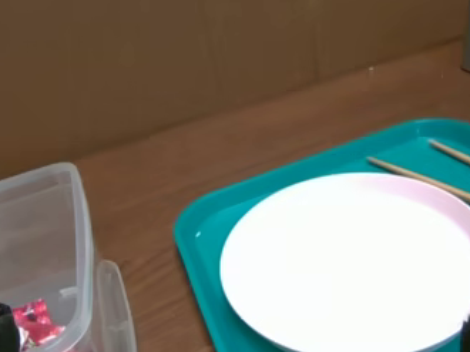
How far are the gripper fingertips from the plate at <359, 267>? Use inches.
9.9
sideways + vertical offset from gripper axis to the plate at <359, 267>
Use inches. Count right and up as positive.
3.3, -5.4
